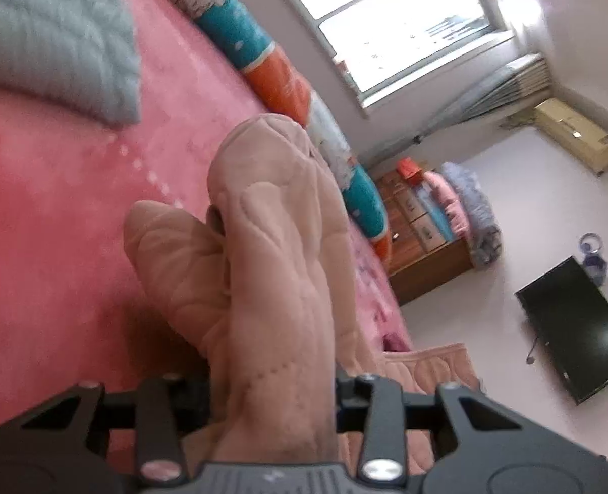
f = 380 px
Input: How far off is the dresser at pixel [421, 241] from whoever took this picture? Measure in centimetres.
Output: 202.4 centimetres
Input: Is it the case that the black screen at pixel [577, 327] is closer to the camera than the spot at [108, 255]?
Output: nope
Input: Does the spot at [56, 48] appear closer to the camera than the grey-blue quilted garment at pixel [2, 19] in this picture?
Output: nope
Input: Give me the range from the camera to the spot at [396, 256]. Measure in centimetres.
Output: 206.8 centimetres
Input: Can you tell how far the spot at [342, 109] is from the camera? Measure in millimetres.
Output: 2478 millimetres
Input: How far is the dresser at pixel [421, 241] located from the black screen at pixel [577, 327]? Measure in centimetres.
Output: 96.9 centimetres
